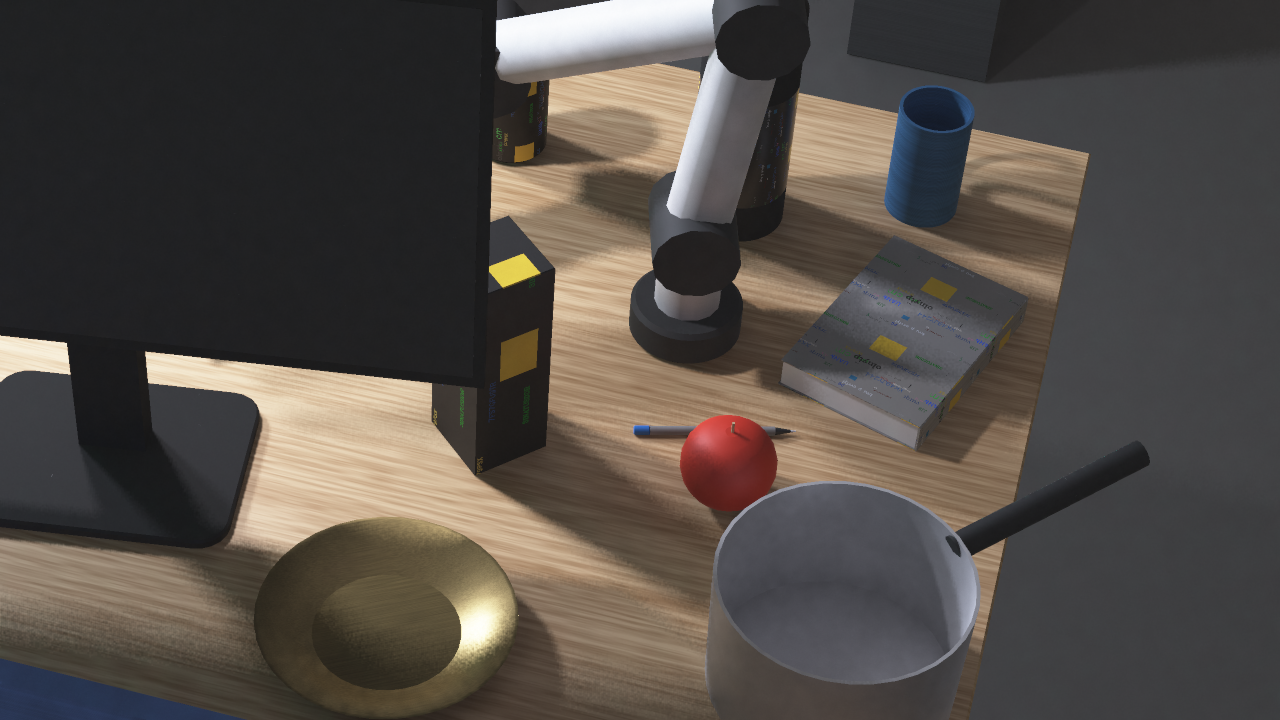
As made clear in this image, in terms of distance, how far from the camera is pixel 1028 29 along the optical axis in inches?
165.69

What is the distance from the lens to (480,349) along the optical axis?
6.840 ft

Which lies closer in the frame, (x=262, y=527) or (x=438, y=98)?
(x=438, y=98)

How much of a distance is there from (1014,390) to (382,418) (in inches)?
21.35

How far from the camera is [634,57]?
2207 millimetres

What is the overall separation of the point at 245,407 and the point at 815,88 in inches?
77.13

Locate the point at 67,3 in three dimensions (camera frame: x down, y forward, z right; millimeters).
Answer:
(-247, 1888, -397)

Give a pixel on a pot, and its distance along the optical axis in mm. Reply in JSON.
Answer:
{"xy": [859, 597], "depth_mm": 2158}

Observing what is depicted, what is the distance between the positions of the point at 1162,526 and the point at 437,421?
1.484 metres

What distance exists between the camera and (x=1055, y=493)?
207.9 centimetres

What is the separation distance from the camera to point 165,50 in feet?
6.263

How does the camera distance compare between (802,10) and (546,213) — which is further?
(546,213)

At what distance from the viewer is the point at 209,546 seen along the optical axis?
2156mm

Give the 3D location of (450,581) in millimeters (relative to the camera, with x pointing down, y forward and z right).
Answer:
(174, 2138, -149)

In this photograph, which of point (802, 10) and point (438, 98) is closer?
point (438, 98)

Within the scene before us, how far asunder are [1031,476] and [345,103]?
1781mm

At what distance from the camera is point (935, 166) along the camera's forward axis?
2.436m

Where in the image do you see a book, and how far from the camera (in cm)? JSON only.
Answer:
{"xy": [903, 342], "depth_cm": 233.4}

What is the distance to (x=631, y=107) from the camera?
8.480 ft
